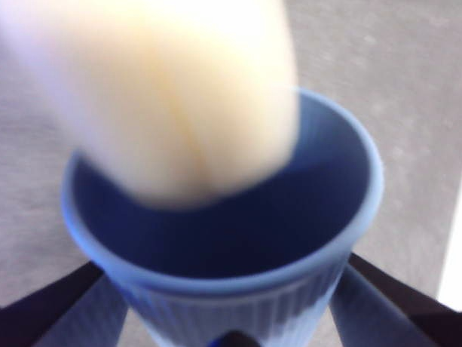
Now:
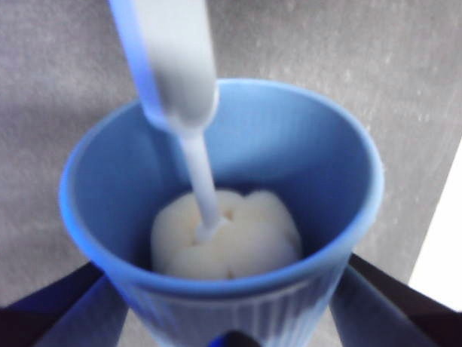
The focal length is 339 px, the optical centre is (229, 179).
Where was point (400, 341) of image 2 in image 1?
on the gripper
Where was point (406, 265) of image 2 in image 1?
[446, 200]
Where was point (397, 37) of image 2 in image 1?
out of view
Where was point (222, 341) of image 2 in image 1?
on the gripper
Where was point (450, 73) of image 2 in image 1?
out of view
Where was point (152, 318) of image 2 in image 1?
on the gripper
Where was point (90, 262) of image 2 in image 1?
on the gripper
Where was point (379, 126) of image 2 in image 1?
[385, 37]
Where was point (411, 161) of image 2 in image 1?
[433, 78]
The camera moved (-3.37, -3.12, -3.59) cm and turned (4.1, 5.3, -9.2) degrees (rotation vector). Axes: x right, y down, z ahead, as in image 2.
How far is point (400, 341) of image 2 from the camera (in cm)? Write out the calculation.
In image 1: it moves with the camera, so can't triangulate
Depth by eye ≈ 8.1 cm
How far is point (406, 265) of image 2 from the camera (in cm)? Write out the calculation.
In image 1: (446, 200)
Lens distortion: small
Without the rotation = (446, 200) rotated by (-4.1, -5.3, 9.2) degrees = (399, 253)
Shift in y = 253 − 265 = -12 px
Pixels from centre = 253 − 179 = 74 px
Depth = (focal length × move down − pixels from centre × move ahead) / shift = (339 × (-3.12) − 74 × (-3.59)) / (-12) = (-1057.68 − (-265.66)) / (-12) = -792.02 / (-12) = 66.0 cm
